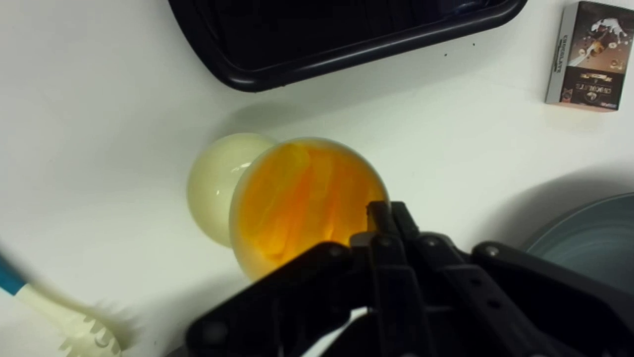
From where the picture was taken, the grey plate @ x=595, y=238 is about 31.8 cm away.
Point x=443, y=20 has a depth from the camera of 25.2 cm.
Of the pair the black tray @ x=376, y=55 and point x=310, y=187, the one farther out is the black tray @ x=376, y=55.
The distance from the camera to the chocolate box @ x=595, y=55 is 27.9 cm.
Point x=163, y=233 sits 28.9 cm from the camera.
